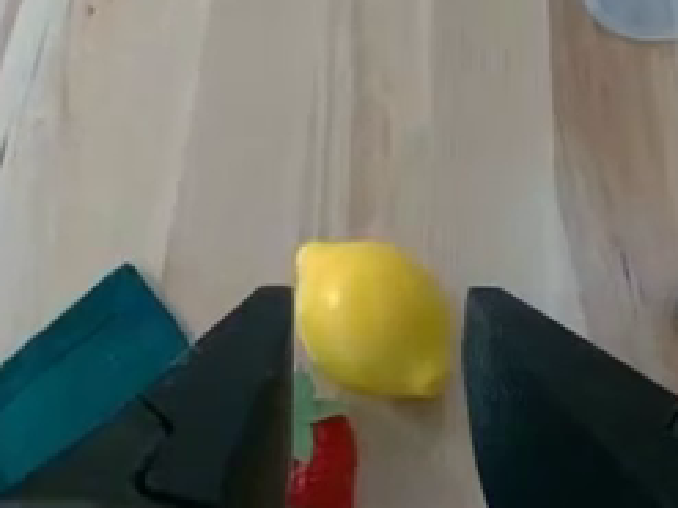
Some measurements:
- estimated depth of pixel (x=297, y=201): 318 mm
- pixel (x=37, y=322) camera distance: 315 mm
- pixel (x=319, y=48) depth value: 342 mm
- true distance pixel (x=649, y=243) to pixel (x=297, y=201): 119 mm
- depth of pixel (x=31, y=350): 308 mm
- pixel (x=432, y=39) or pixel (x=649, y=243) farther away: Pixel (x=432, y=39)
